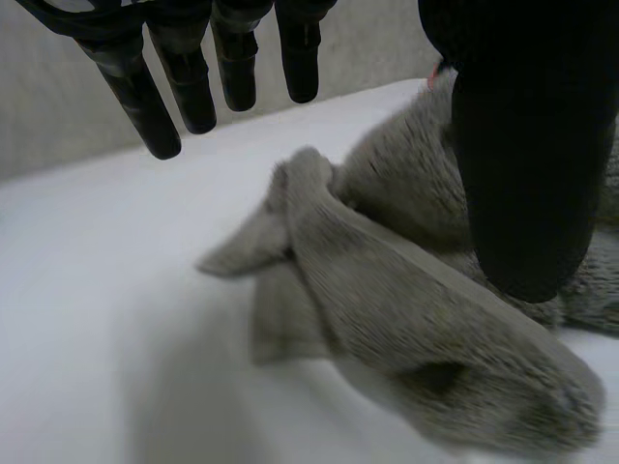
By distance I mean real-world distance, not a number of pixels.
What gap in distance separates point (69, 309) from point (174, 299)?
0.08 metres

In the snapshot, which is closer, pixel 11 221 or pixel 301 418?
pixel 301 418

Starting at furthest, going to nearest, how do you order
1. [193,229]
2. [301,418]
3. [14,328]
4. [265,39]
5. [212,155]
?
[265,39]
[212,155]
[193,229]
[14,328]
[301,418]

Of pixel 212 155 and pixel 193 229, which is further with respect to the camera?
pixel 212 155

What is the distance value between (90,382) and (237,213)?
18.7 centimetres

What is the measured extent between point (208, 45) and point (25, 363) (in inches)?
23.94

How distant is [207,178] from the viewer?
0.46 meters

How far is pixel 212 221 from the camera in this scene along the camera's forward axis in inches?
13.83

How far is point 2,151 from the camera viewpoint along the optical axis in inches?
22.46

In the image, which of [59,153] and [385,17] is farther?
[385,17]

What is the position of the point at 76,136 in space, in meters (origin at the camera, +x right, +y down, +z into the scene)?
(-0.382, -0.161, 0.615)

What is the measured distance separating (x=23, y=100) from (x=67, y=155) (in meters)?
0.10

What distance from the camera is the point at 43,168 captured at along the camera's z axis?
606 mm

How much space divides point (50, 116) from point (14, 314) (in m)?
0.45

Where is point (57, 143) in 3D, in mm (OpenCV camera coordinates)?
(-406, -148, 604)

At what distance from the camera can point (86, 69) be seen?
1.935 ft

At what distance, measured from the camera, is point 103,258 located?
1.043ft

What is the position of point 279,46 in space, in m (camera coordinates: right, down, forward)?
(-0.062, -0.370, 0.741)

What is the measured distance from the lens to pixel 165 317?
9.91 inches

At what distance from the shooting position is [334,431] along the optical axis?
193 mm

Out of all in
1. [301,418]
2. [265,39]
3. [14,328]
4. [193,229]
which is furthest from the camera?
[265,39]

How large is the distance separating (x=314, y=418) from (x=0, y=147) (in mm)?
641

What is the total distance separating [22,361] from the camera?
23.1 cm
